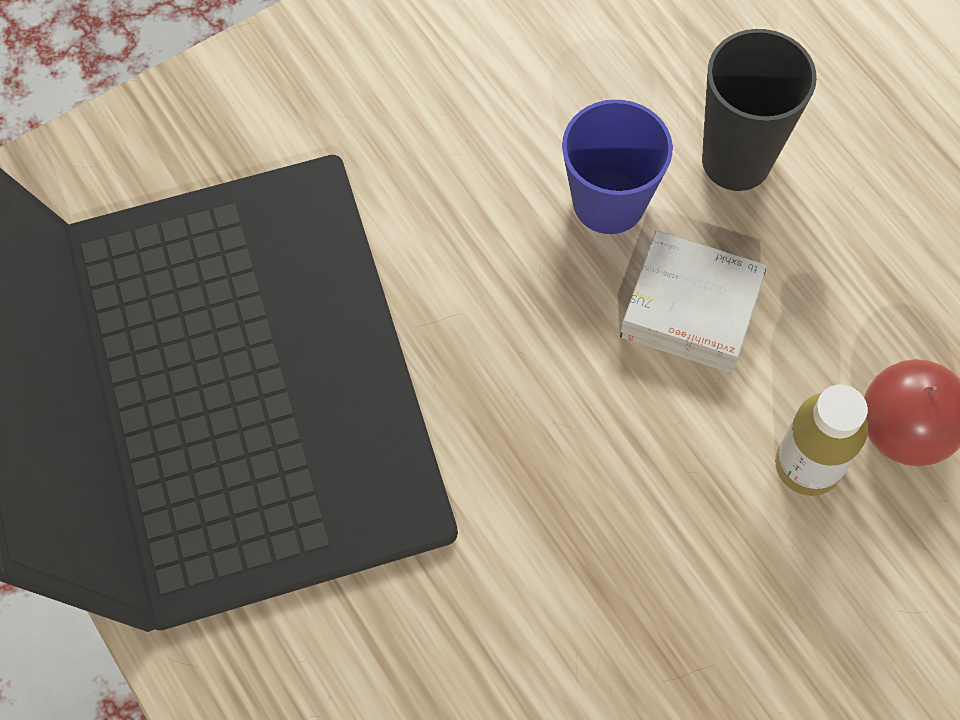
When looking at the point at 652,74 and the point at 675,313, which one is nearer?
the point at 675,313

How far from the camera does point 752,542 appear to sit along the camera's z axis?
970mm

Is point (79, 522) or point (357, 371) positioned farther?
point (357, 371)

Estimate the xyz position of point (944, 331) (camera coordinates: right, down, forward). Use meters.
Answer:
(0.322, -0.020, 1.029)

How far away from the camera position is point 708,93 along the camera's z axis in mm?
991

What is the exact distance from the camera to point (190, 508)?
96.8cm

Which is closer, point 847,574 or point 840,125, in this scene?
point 847,574

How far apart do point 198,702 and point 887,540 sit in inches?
17.90

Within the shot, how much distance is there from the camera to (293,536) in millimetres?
960

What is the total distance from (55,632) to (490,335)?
0.870 m

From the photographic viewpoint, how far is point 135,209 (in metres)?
1.057

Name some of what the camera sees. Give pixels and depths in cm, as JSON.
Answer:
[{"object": "cup", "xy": [615, 162], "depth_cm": 106.7}, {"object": "laptop", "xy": [204, 401], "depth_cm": 99.9}]

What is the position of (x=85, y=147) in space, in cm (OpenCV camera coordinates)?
(-29.0, -15.6, 109.2)

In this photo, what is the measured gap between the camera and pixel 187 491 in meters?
0.973

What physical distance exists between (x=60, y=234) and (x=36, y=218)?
34 millimetres

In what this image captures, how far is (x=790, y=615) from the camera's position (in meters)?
0.951

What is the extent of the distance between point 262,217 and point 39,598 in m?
0.814

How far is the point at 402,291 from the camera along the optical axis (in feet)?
3.424
